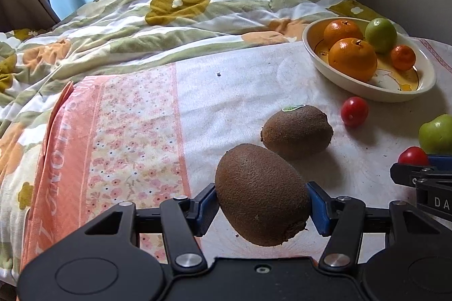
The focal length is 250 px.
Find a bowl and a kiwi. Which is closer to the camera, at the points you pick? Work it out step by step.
Bowl: at (411, 83), depth ≈ 31.2 cm
Kiwi: at (264, 199), depth ≈ 12.1 cm
Depths: 12.1 < 31.2
Answer: kiwi
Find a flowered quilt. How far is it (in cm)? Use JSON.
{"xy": [136, 30], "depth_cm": 77.2}
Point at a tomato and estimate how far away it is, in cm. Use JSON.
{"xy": [353, 112], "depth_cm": 24.8}
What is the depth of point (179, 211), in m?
0.094
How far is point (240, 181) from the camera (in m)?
0.129
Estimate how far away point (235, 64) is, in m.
0.334
